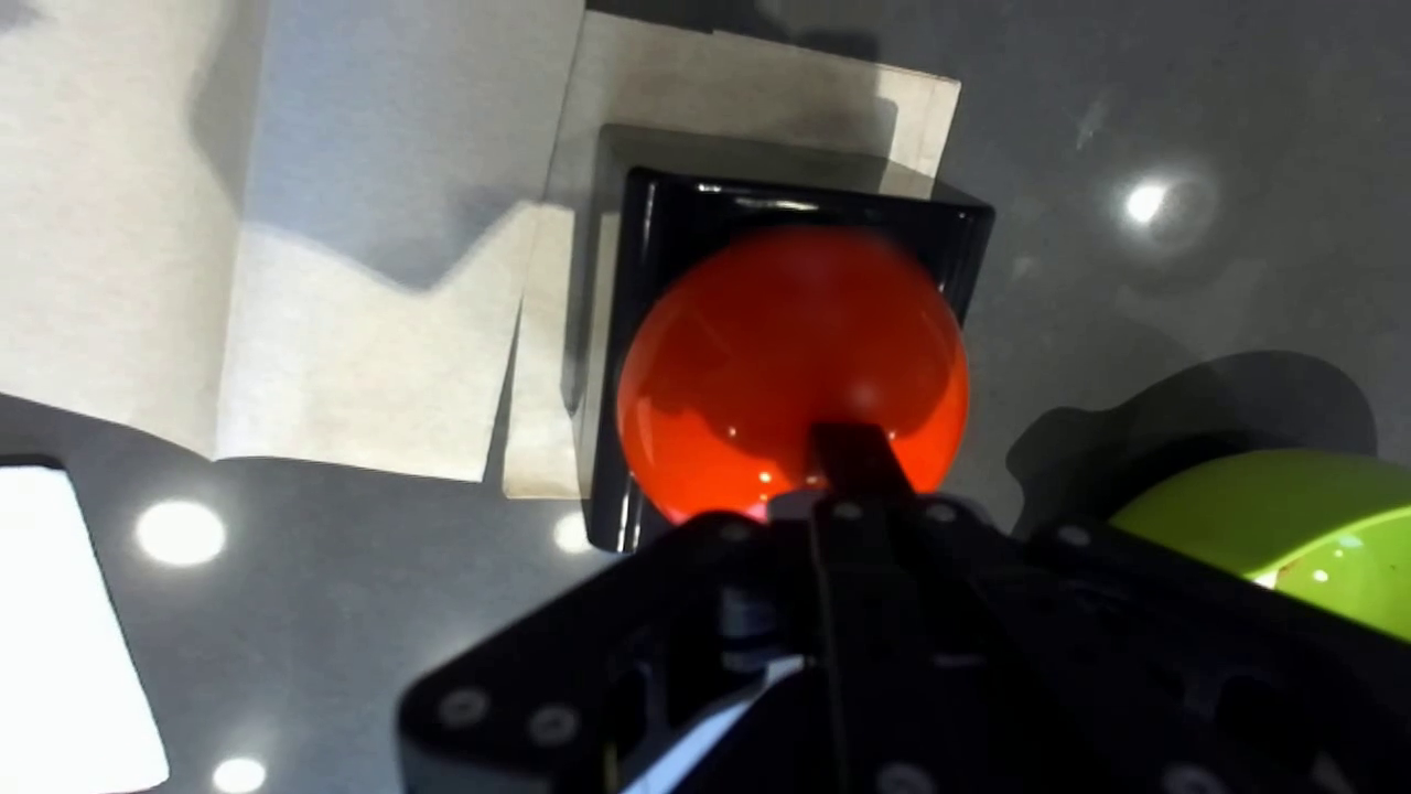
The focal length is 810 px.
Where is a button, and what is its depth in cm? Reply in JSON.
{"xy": [772, 353], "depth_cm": 16.9}
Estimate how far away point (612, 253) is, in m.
0.20
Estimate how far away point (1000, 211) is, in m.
0.28
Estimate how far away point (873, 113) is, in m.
0.26
